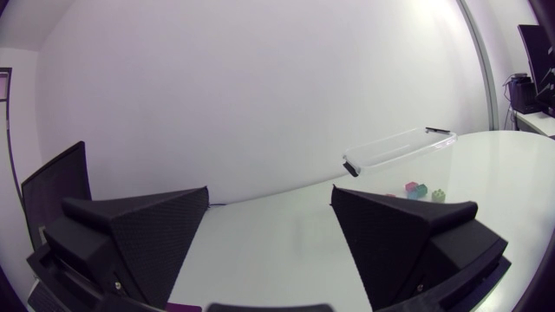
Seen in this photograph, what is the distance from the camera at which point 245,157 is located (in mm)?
807

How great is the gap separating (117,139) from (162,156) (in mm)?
316

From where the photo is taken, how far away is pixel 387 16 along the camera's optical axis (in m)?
0.677

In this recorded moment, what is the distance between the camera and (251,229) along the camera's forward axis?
57.6cm

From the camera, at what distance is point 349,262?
1.051ft

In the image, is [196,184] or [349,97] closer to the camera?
[349,97]

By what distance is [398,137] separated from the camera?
49.0cm

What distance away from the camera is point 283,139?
2.593 ft

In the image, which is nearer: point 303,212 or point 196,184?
point 303,212

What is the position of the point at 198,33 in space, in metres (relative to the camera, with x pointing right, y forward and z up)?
(-0.309, 0.722, 0.469)

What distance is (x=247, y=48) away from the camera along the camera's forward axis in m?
0.732

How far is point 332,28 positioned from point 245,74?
422 mm

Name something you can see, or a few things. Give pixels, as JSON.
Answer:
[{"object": "container", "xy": [399, 146]}, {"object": "bricks", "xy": [418, 190]}]

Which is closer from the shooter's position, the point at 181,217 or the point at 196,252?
the point at 181,217

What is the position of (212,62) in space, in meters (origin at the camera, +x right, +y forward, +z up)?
(-0.238, 0.746, 0.326)

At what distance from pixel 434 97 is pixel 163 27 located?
4.543 feet

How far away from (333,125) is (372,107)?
198 millimetres

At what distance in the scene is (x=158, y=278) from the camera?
0.046m
